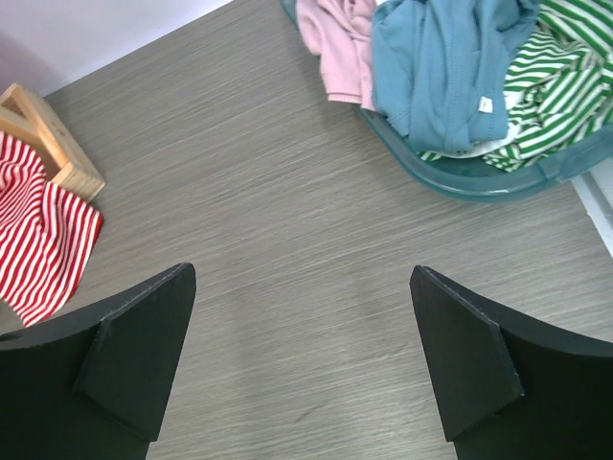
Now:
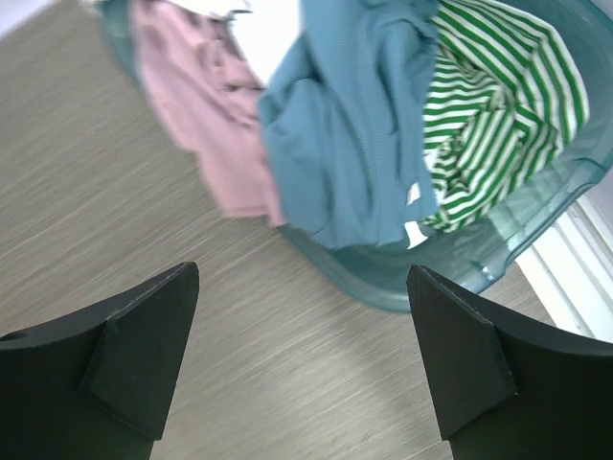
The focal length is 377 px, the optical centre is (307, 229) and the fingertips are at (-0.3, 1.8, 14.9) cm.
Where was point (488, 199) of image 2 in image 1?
[562, 138]
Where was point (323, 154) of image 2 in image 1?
[413, 47]
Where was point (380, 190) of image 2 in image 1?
[455, 84]
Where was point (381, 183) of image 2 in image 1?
[456, 80]
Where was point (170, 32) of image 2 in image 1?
out of view
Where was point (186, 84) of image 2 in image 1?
[325, 14]
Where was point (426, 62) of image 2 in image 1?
[523, 30]
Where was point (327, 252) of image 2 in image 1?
[401, 138]
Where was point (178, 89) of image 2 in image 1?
[319, 16]
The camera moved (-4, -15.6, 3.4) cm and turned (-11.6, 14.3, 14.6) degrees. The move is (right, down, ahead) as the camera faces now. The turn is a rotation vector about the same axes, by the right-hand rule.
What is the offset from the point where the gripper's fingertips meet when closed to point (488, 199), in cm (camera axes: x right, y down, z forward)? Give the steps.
In image 1: (562, 138)
Lens distortion: small
With the camera's turn undone = (562, 138) rotated by (11.6, -14.3, -14.6) degrees = (420, 19)
Shift in y = 19 − 199 = -180 px
Pixels from centre = 19 − 229 = -210 px
Depth = (focal length × move down − pixels from centre × move ahead) / shift = (377 × (-15.6) − (-210) × 3.4) / (-180) = (-5881.2 − (-714)) / (-180) = -5167.2 / (-180) = 28.7 cm
Right of the camera = (x − centre x) × depth / focal length = (488 − 307) × 28.7 / 377 = 13.8 cm
Down from the camera = (y − centre y) × depth / focal length = (199 − 229) × 28.7 / 377 = -2.3 cm
From the fingertips = (right, down, depth) − fingertips = (13.8, -2.3, 28.7) − (-0.3, 1.8, 14.9) = (14.1, -4.1, 13.8) cm
Between the fingers? no
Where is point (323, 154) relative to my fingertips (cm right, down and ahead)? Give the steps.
In image 1: (413, 47)
Lens distortion: small
With the camera's turn undone = (413, 47) rotated by (11.6, -14.3, -14.6) degrees = (260, -64)
Shift in y = -64 − 154 = -218 px
Pixels from centre = -64 − 229 = -293 px
Depth = (focal length × move down − pixels from centre × move ahead) / shift = (377 × (-15.6) − (-293) × 3.4) / (-218) = (-5881.2 − (-996.2)) / (-218) = -4885 / (-218) = 22.4 cm
Right of the camera = (x − centre x) × depth / focal length = (323 − 307) × 22.4 / 377 = 1.0 cm
Down from the camera = (y − centre y) × depth / focal length = (154 − 229) × 22.4 / 377 = -4.5 cm
From the fingertips = (right, down, depth) − fingertips = (1.0, -4.5, 22.4) − (-0.3, 1.8, 14.9) = (1.3, -6.3, 7.5) cm
Between the fingers? no
